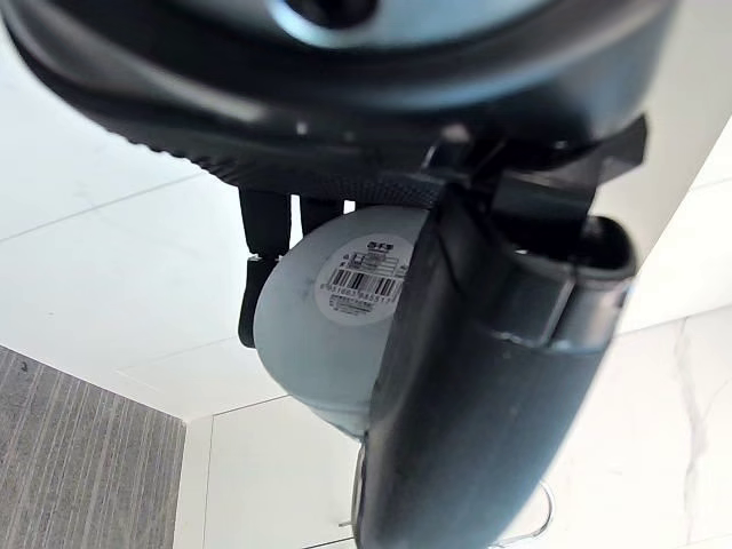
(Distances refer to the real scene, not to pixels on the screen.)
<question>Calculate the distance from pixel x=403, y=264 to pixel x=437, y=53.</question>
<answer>57 mm</answer>
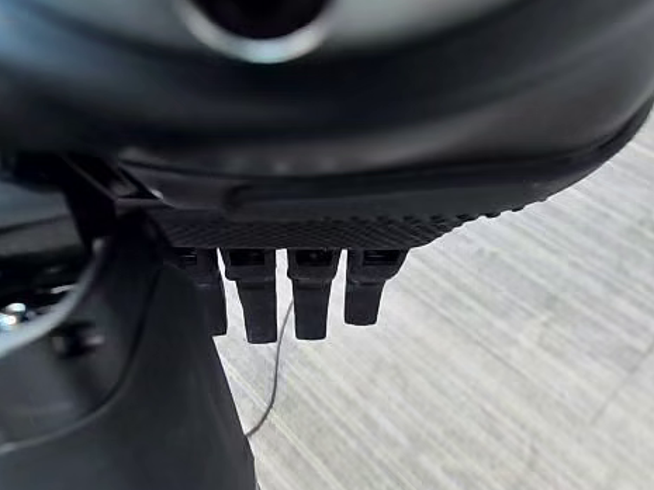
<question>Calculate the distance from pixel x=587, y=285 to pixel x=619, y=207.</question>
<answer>166 mm</answer>
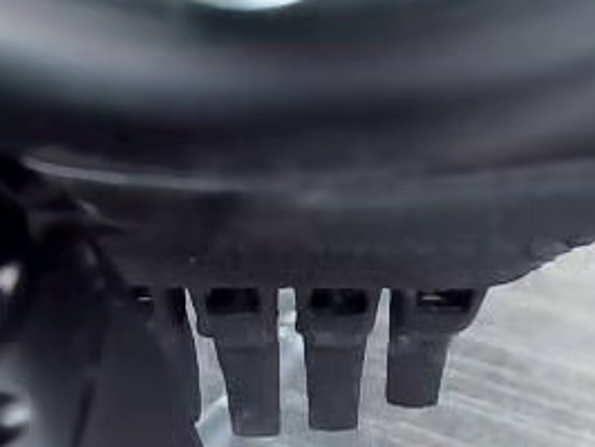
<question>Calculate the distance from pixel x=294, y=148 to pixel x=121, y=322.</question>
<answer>24 mm</answer>
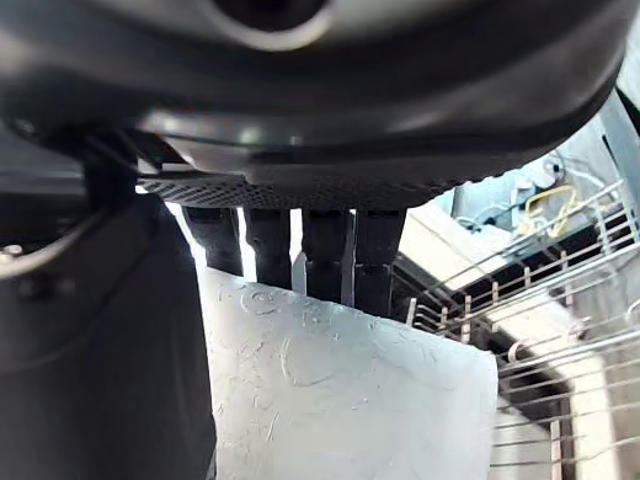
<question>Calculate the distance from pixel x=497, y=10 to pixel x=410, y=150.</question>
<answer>21 mm</answer>
